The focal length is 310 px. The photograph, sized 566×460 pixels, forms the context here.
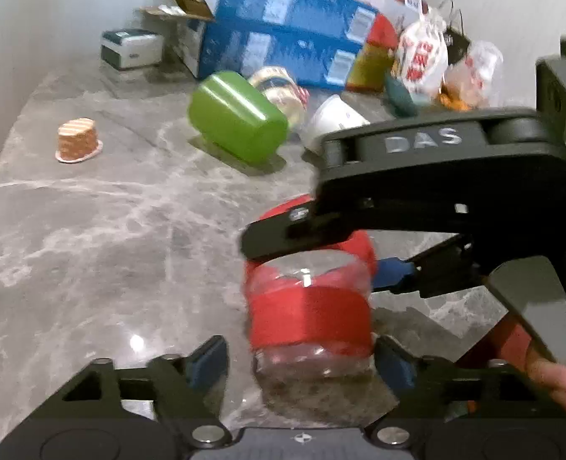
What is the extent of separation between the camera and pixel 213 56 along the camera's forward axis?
1.433 ft

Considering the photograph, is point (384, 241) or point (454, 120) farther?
point (384, 241)

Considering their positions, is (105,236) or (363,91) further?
(363,91)

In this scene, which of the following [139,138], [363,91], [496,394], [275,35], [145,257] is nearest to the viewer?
[496,394]

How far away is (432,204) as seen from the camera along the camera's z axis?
0.09 m

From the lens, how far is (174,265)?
189 mm

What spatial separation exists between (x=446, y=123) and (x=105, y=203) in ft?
0.75

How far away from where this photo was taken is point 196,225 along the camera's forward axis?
22.0cm

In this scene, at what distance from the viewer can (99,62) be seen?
0.48 m

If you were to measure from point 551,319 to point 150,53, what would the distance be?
24.58 inches

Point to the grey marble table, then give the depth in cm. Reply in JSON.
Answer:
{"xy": [111, 240], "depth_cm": 19.0}

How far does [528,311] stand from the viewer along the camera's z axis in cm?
8.3

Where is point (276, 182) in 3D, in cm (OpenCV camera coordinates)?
(-0.6, -4.3, 28.2)

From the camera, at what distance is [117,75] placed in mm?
431

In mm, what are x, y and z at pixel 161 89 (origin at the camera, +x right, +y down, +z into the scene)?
(-177, -209, 402)

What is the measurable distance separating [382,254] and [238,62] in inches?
15.82

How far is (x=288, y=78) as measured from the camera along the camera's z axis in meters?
0.34

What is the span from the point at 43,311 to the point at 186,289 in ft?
0.31
